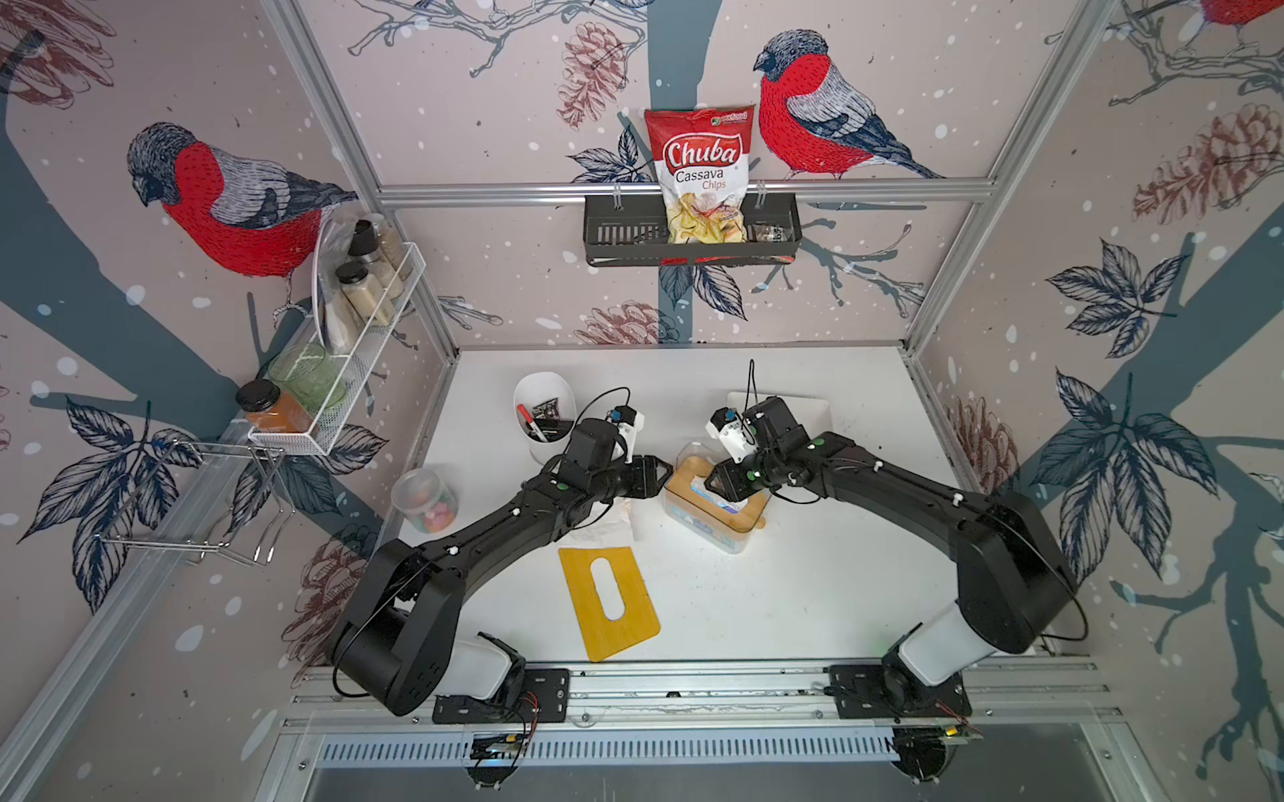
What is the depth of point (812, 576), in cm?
86.6
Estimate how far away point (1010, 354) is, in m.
0.935
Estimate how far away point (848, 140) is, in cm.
91.4
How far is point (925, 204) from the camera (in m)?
1.016
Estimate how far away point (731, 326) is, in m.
1.260
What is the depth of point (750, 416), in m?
0.717
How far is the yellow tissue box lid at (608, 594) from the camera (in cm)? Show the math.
Edges: (571, 607), (646, 582)
Actual span ≈ 13.3 cm
Span in the image = √((646 - 571)² + (607 - 582)²) = 79 px
Focal length ≈ 490 px
Depth = focal length × actual span / span in the image = 490 × 13.3 / 79 = 82.5 cm
